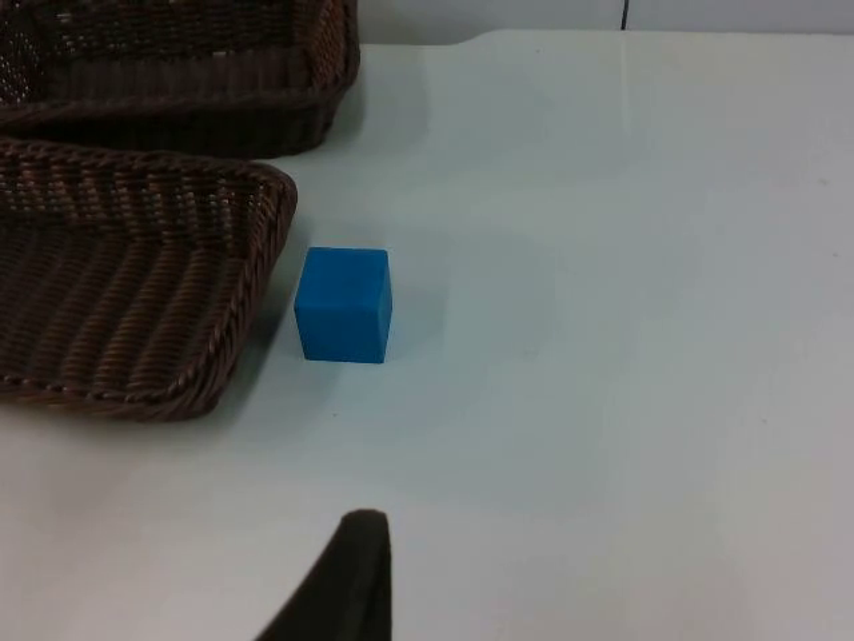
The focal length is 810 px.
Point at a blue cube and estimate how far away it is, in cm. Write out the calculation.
Location: (342, 305)
Opposite edges: (341, 361), (344, 249)
Size in pixels = √((344 - 341)² + (361 - 249)²) = 112 px
Physical size ≈ 6.8 cm
Distance from the camera = focal length · physical size / size in pixels = 810 · 6.8 / 112 = 49.2 cm
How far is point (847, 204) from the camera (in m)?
0.563
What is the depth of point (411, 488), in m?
0.439
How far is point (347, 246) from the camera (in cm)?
56.2
